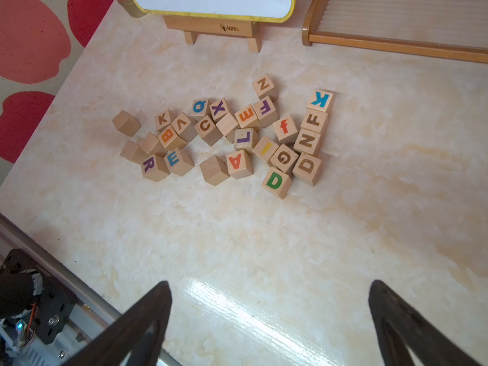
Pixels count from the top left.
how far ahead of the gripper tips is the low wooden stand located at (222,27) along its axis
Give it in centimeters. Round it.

It's 36 centimeters.

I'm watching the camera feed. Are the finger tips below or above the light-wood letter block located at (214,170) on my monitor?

The finger tips appear below the light-wood letter block located at (214,170) in the photo.

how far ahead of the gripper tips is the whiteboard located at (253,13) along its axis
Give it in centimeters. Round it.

It's 33 centimeters.

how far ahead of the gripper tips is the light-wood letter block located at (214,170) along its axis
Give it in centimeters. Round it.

It's 22 centimeters.

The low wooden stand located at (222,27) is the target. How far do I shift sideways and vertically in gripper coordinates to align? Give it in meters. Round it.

To center the low wooden stand located at (222,27) on the tool axis, the gripper moves 0.08 meters left and 0.15 meters up.

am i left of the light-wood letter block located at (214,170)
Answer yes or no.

No.

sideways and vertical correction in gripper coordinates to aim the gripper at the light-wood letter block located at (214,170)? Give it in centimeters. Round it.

Move the gripper 8 centimeters left and 4 centimeters down.

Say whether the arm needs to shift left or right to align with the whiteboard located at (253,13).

For the whiteboard located at (253,13), it's left.

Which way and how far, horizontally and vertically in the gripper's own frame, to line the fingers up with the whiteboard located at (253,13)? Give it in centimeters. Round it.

The sideways and vertical offset from the gripper's axis to the whiteboard located at (253,13) is 2 centimeters left and 16 centimeters up.

